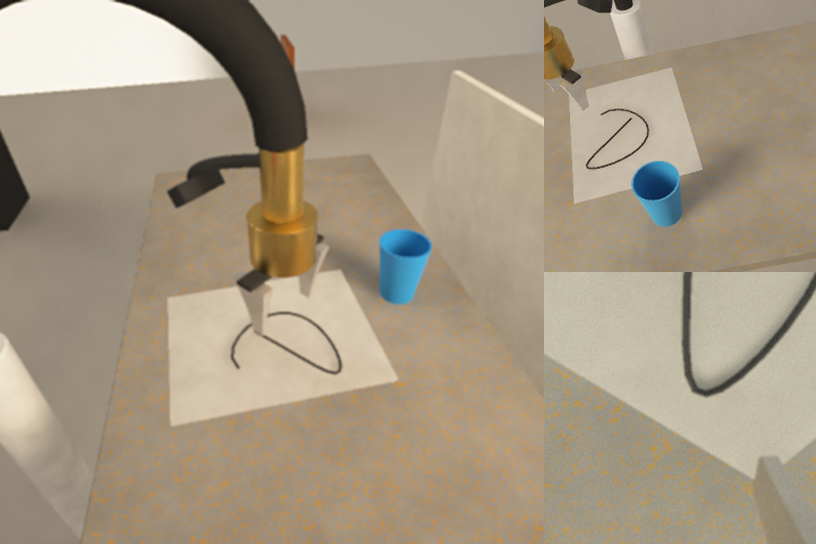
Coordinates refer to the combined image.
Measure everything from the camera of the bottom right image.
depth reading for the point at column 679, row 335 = 28.1 centimeters.
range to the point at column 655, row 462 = 33.1 centimeters.
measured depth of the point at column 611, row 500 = 34.5 centimeters.
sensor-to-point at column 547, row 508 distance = 34.3 centimeters.
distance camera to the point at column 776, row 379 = 30.6 centimeters.
